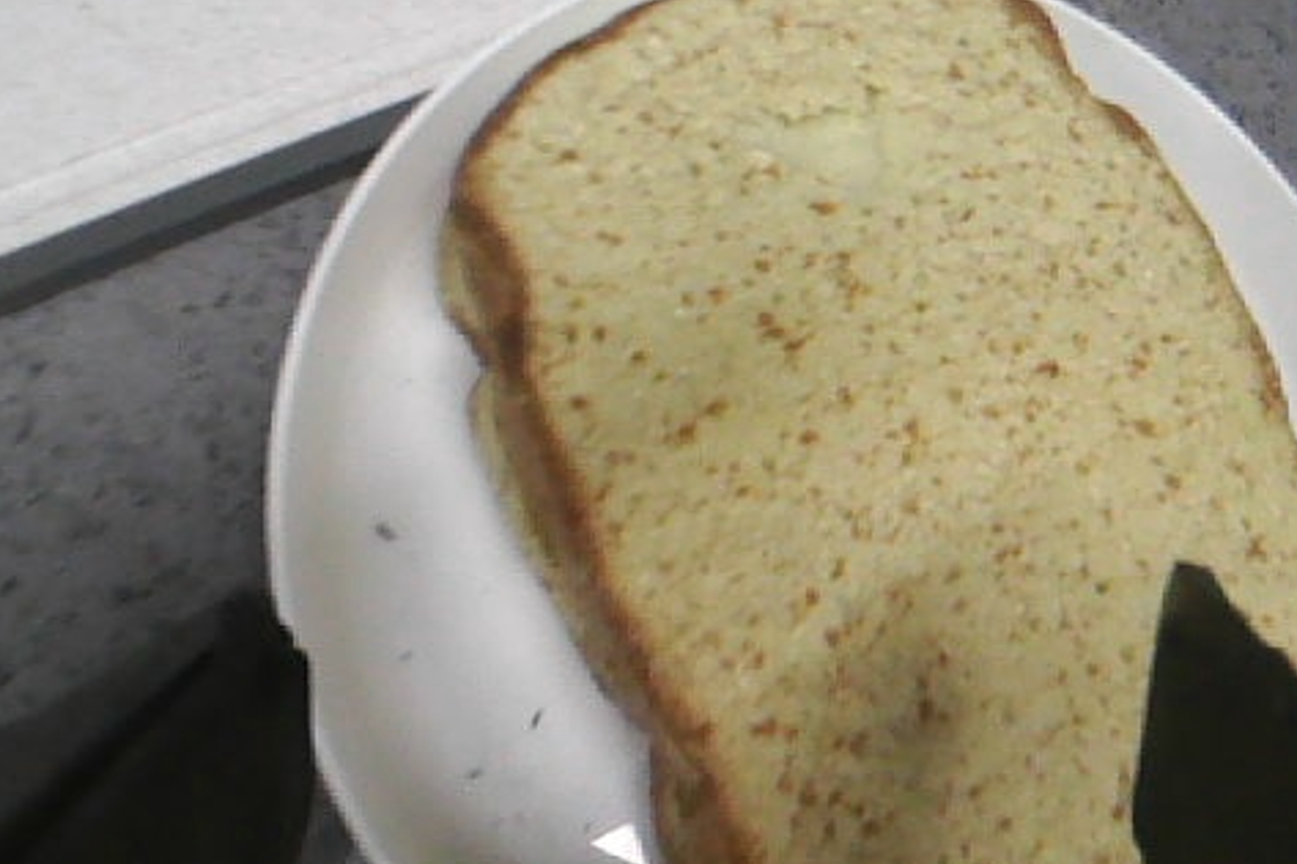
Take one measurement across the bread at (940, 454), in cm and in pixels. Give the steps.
Physical size ≈ 10.9 cm
Edges: (595, 669), (1227, 278)
Size in pixels = √((1227 − 595)² + (669 − 278)²) = 743 px
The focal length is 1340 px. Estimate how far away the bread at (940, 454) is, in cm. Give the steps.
Depth = focal length × physical size / size in pixels = 1340 × 10.9 / 743 = 19.7 cm
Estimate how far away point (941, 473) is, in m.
0.18
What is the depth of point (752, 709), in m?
0.17
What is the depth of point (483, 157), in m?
0.17
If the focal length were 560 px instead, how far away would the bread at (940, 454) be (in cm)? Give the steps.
Depth = focal length × physical size / size in pixels = 560 × 10.9 / 743 = 8.2 cm
